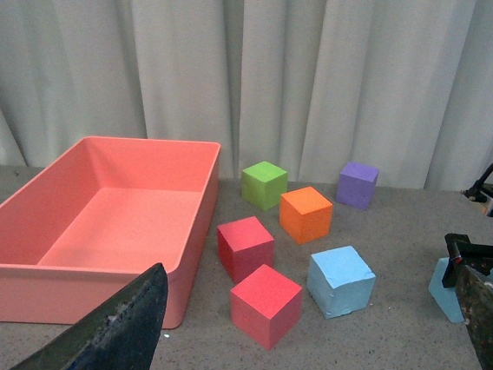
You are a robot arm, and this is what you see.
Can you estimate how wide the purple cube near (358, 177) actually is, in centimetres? approximately 6.4 cm
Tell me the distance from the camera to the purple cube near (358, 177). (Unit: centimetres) approximately 62.6 cm
